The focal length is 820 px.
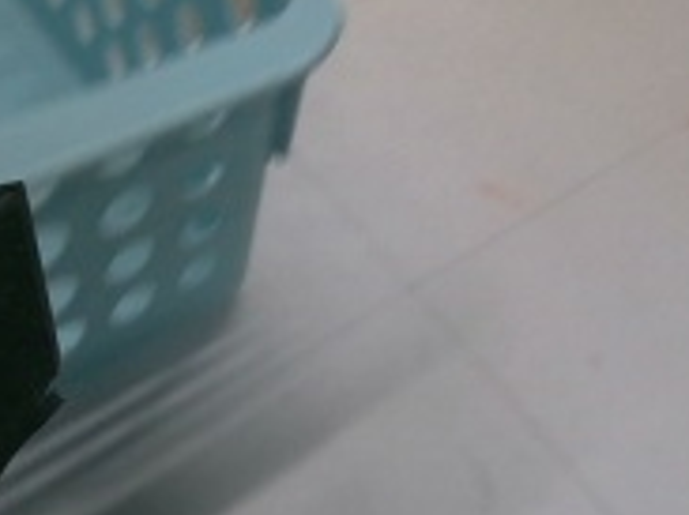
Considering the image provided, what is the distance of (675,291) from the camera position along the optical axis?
0.693ft

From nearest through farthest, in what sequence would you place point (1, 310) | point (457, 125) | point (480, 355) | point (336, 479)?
1. point (1, 310)
2. point (336, 479)
3. point (480, 355)
4. point (457, 125)

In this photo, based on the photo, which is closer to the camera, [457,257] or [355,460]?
[355,460]

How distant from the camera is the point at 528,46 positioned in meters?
0.260

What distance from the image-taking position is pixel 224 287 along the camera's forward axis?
0.184 m

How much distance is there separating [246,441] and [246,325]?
2.8cm

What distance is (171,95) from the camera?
0.111 m

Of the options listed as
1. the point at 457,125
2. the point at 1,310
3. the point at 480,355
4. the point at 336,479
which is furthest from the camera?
the point at 457,125

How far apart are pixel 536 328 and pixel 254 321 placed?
0.068 meters

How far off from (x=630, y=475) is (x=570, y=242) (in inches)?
2.56

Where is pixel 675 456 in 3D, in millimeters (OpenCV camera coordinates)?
(77, 46, 183)

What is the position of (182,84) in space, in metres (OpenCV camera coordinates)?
(-0.021, -0.023, 0.112)

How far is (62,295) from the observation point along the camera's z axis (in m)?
0.141

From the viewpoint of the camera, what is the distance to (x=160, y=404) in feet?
0.571

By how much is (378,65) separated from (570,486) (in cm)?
13.4

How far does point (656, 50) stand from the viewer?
0.881 ft

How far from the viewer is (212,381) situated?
0.178 meters

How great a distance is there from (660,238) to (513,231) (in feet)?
0.141

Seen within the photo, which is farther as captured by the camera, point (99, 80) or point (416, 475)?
point (99, 80)

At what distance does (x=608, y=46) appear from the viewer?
0.873 ft

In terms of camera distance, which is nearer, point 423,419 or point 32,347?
point 32,347

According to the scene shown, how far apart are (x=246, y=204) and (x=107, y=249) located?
3.0cm

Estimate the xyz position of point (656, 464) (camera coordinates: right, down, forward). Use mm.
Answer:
(72, 47, 181)
